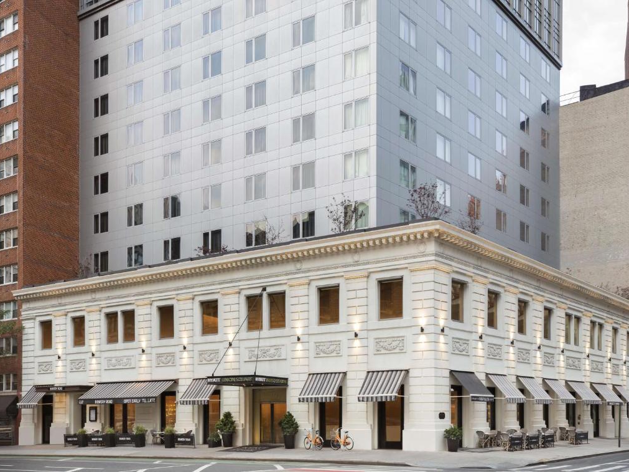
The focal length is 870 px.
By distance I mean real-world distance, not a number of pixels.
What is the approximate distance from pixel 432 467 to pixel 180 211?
1573 inches

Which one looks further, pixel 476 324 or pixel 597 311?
pixel 597 311

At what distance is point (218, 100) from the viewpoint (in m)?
66.1

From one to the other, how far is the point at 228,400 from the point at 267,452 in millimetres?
6886

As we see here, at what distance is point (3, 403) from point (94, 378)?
11928mm

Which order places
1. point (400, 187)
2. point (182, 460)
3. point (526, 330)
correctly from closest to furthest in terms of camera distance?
1. point (182, 460)
2. point (526, 330)
3. point (400, 187)

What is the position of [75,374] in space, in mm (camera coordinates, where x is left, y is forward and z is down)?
(15689, 57037, 9091)

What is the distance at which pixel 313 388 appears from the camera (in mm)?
43375

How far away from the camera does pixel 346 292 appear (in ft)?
144

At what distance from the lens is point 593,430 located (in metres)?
59.4

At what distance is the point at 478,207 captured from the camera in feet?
229

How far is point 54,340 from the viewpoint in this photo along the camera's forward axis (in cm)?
5869

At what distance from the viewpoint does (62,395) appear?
5744cm

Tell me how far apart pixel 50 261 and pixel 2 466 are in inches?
1416

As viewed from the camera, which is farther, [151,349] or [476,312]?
[151,349]

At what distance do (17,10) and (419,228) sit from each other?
1791 inches

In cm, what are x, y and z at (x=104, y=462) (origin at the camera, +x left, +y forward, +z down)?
(971, 4010, 1044)

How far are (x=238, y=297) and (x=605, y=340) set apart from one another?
30.1 m

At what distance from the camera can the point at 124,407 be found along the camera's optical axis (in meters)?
53.9

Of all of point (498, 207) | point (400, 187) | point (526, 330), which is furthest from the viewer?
point (498, 207)

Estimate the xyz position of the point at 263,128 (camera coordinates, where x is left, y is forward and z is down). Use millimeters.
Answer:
(3726, 63439, -7840)

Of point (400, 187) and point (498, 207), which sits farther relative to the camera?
point (498, 207)

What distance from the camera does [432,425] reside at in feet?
131
